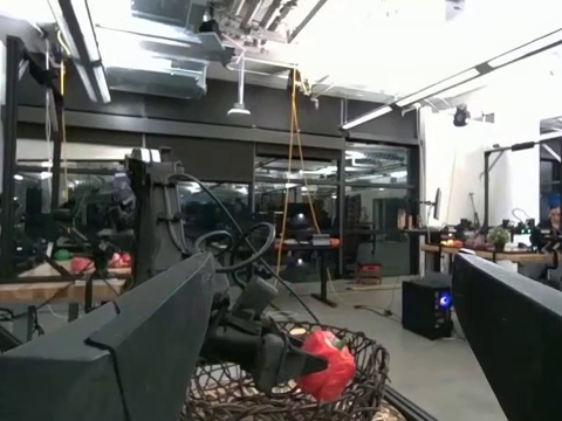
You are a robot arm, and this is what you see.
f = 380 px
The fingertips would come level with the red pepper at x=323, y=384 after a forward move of 27.1cm.
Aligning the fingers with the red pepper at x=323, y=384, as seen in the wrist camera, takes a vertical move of 32.0cm down.
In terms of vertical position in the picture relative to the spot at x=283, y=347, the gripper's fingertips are further up.
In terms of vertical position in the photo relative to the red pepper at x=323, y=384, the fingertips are further up.
